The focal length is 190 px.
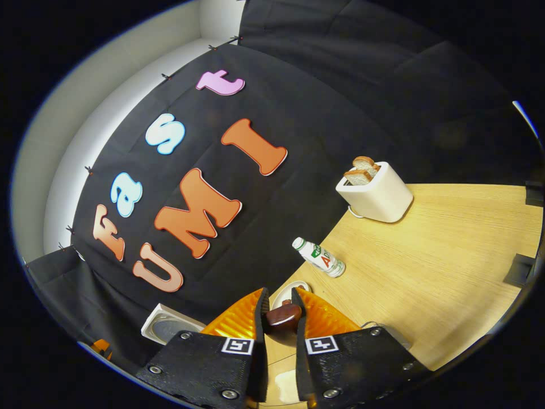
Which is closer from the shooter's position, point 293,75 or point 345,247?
point 345,247

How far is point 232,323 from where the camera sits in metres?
0.081

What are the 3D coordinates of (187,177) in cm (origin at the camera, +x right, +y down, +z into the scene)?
(-38.5, -13.9, 75.5)

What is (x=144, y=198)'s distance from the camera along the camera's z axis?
2.496 feet

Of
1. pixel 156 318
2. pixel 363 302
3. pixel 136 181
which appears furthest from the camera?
pixel 136 181

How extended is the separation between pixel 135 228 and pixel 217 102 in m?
0.846

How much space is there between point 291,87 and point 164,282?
55.28 inches

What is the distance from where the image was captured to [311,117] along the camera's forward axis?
2.567 feet

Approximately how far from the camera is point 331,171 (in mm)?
804

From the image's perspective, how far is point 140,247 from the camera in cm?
78.2

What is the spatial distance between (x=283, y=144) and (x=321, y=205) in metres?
0.361

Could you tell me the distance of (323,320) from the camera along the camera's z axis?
0.271ft

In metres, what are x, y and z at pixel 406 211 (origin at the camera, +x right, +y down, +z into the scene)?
(0.362, 0.020, 0.401)

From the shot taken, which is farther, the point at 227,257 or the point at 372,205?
the point at 227,257

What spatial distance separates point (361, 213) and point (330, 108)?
0.643 m

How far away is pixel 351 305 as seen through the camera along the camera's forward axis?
1.098 feet

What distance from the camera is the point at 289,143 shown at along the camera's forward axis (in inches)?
30.80

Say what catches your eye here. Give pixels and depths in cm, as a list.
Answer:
- rice cooker (166, 324): 45.8 cm
- plate (286, 291): 60.4 cm
- bottle (319, 257): 44.6 cm
- wooden spoon (283, 315): 9.1 cm
